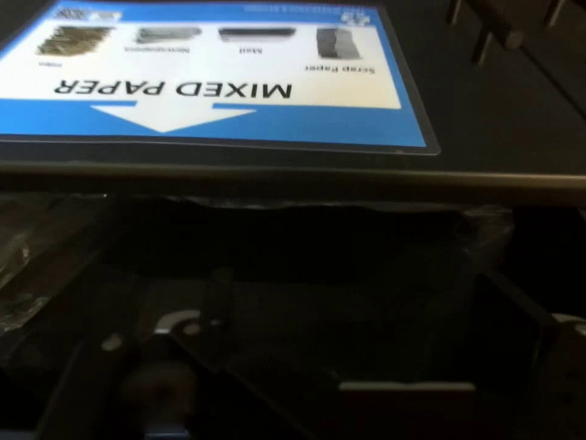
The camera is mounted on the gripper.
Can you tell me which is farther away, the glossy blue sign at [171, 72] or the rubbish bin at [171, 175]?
glossy blue sign

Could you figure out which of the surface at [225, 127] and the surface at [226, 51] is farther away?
surface at [226, 51]

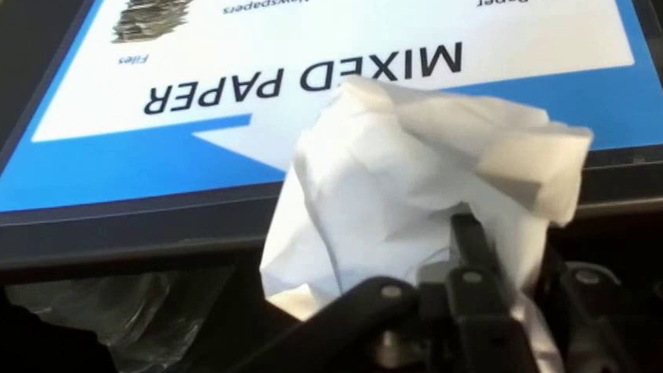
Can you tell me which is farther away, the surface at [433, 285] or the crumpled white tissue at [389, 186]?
crumpled white tissue at [389, 186]

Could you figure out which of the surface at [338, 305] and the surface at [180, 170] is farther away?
surface at [180, 170]

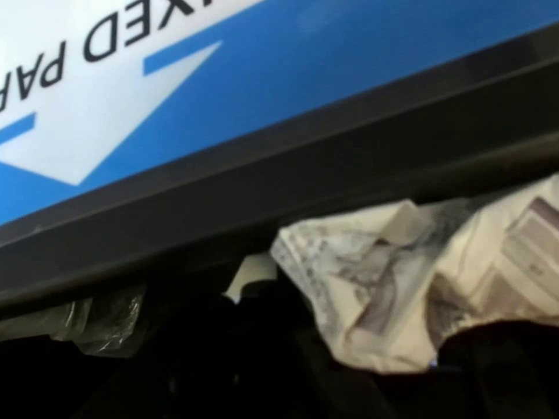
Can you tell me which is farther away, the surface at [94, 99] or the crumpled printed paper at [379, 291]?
surface at [94, 99]

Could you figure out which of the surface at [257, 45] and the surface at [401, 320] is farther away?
surface at [257, 45]

